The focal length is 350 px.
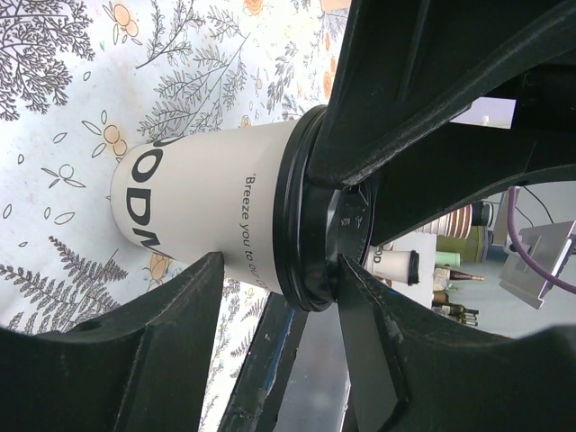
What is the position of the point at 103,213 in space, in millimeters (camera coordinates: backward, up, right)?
(-177, 3, -89)

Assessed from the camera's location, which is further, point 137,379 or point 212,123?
point 212,123

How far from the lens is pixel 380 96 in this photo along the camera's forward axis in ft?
0.367

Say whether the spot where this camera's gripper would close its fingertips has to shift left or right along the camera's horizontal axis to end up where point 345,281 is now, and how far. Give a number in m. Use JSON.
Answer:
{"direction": "right", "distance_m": 0.023}

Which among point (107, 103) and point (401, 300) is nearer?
point (401, 300)

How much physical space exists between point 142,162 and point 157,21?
9.0 cm

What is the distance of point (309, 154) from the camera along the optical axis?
126 mm

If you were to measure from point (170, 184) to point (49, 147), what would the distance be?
0.173 ft

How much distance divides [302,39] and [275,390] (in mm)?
399

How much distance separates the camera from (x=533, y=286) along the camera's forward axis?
75.7cm

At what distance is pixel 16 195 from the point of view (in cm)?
13.9

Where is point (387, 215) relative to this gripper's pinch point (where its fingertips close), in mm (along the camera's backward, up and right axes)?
(-34, 20, 57)

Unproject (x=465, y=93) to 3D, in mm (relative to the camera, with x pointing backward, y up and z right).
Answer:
(-100, 36, 53)

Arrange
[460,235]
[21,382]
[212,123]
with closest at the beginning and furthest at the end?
[21,382] → [212,123] → [460,235]

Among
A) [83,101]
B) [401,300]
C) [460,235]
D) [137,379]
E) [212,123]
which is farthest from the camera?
[460,235]

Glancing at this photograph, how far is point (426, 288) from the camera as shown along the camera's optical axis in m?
2.504

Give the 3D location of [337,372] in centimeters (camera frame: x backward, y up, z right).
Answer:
(-67.8, -29.5, 11.0)

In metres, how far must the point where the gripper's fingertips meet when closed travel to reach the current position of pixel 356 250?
0.040

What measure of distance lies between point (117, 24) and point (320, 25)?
13.35 inches

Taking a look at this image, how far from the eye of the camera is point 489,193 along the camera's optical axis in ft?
0.561

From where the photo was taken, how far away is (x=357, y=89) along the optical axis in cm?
11.6

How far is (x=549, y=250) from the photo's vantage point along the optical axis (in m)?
0.764

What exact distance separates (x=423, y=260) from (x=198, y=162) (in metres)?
2.712

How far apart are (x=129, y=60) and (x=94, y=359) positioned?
0.585 ft

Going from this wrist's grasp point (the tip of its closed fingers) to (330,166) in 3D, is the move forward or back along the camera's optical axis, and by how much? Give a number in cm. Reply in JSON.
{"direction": "back", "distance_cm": 3.4}

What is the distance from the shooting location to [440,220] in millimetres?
848

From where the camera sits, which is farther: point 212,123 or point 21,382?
point 212,123
